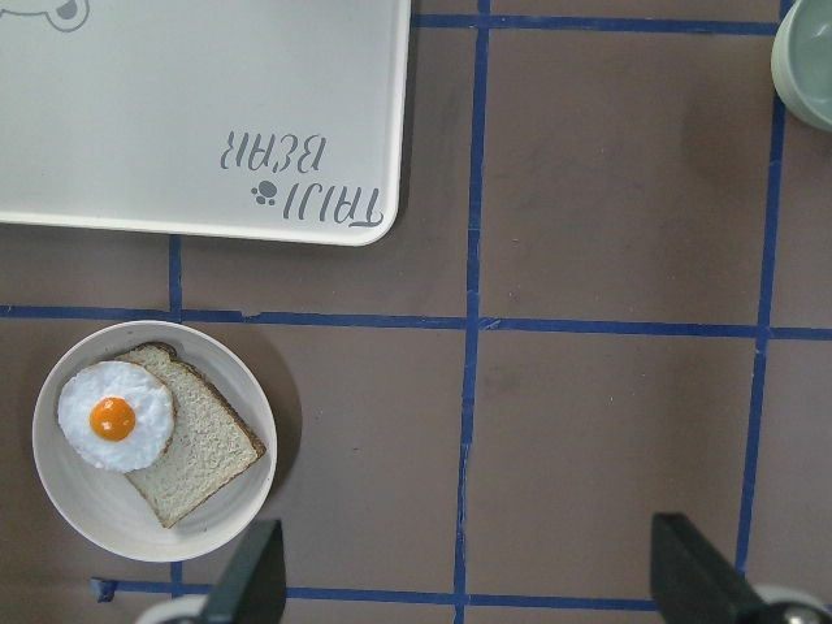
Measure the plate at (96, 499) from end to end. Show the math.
Actual span ≈ 19.7 cm
Edges: (33, 441), (276, 441)
Apparent span = 276 - 33 = 243 px
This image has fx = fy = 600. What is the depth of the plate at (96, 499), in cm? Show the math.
Depth = focal length × actual span / apparent span = 600 × 19.7 / 243 = 48.6 cm
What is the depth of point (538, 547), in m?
0.513
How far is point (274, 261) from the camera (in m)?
0.494
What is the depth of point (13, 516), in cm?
51.9
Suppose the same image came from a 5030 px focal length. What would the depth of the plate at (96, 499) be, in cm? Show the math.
Depth = focal length × actual span / apparent span = 5030 × 19.7 / 243 = 407.8 cm
